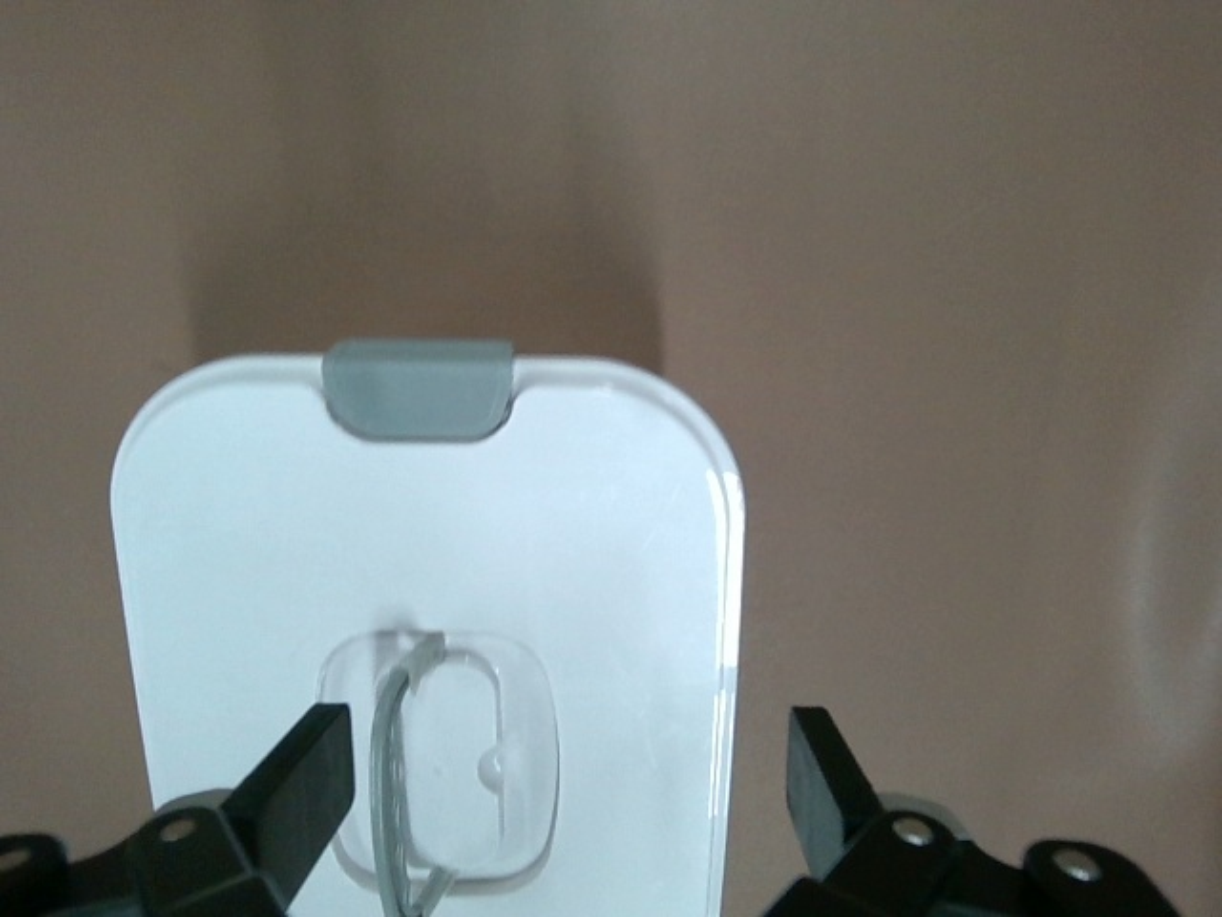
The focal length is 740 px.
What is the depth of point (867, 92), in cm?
38.1
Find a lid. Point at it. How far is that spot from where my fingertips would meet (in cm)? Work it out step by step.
Where the fingertips would meet: pixel (570, 746), depth: about 16.4 cm
Lid: pixel (325, 535), depth: about 27.5 cm
Forward = object depth - fingertip depth = 27.5 - 16.4 = 11.1 cm
Right of the fingertips: about -9.8 cm
Down from the fingertips: about -3.7 cm
Straight-line distance = sqrt(forward^2 + right^2 + down^2) = sqrt(11.1^2 + (-9.8)^2 + (-3.7)^2) = 15.3 cm
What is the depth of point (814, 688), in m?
0.460
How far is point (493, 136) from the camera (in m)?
0.378
